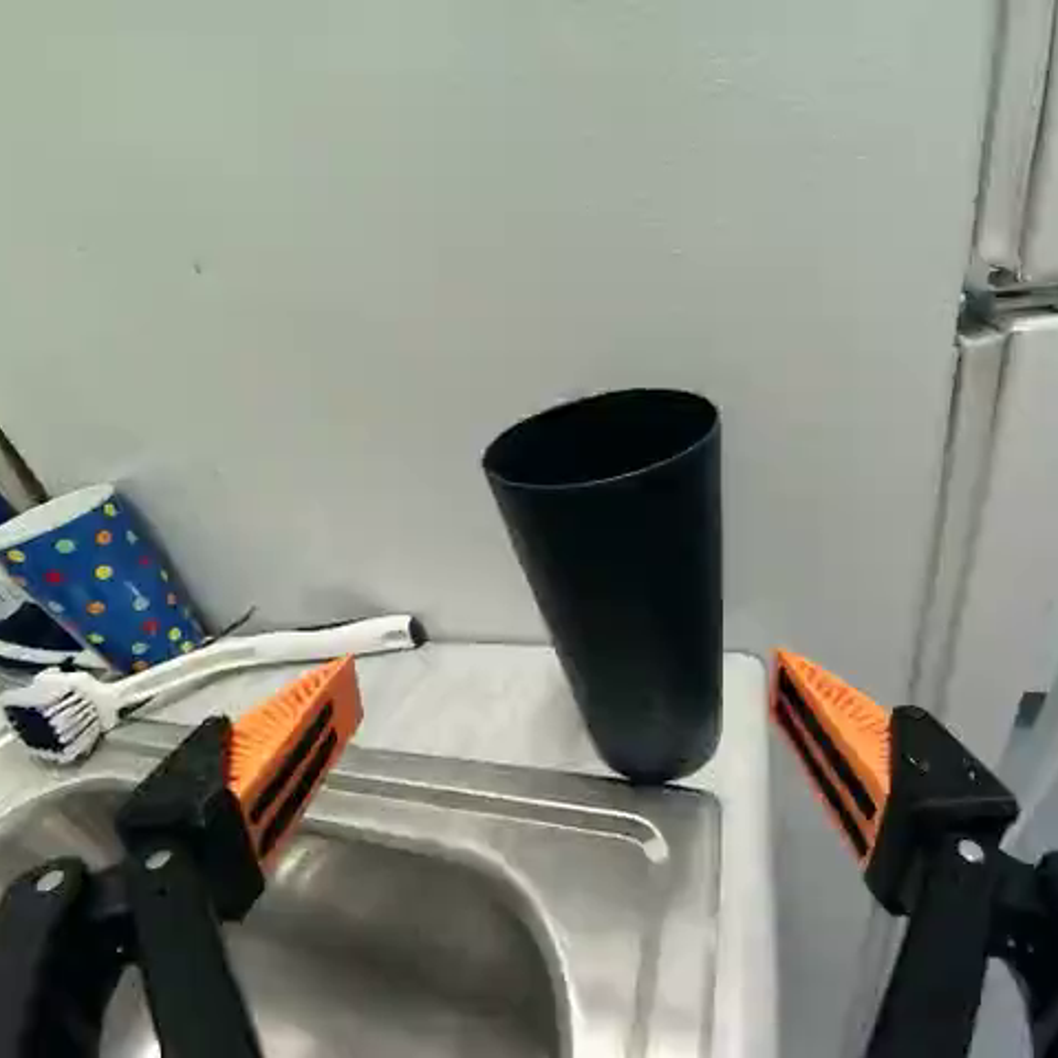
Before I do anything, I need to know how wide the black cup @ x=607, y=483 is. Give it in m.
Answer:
~0.071 m
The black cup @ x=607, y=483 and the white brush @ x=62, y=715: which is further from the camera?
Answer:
The white brush
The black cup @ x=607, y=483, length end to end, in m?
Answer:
~0.170 m
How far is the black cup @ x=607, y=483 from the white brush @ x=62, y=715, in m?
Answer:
~0.408 m
